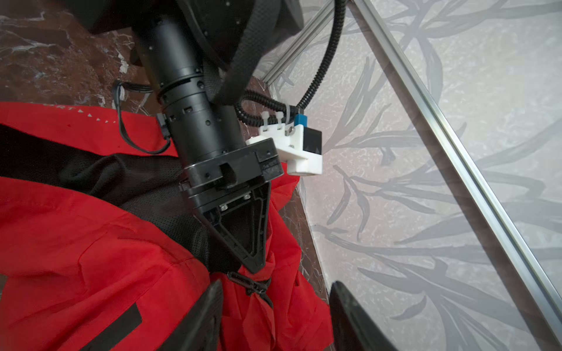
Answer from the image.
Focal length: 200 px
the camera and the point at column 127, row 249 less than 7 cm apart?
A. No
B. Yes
A. No
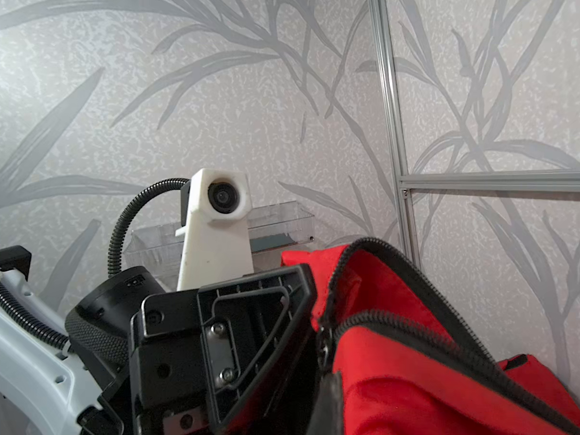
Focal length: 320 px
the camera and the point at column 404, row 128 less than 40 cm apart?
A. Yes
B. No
B. No
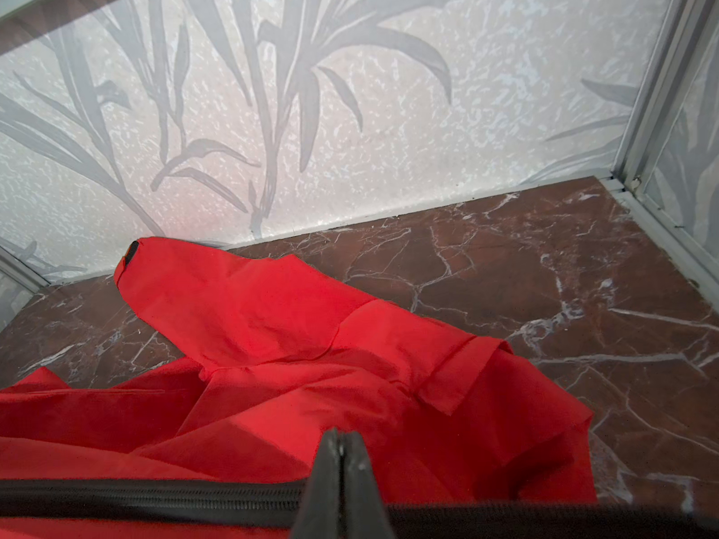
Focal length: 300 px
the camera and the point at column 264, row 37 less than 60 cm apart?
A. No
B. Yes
B. Yes
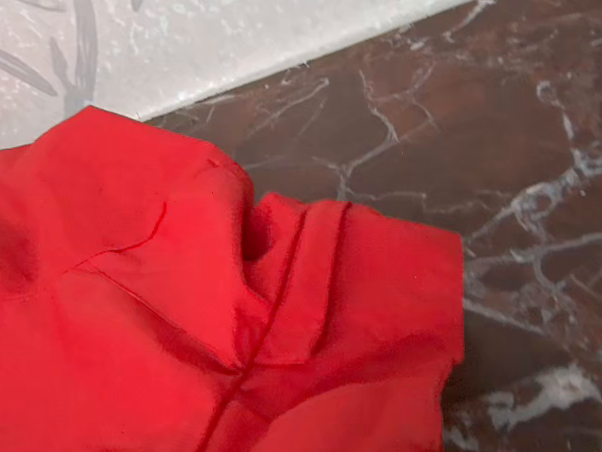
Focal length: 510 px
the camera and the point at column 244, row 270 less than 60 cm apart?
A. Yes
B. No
A. Yes
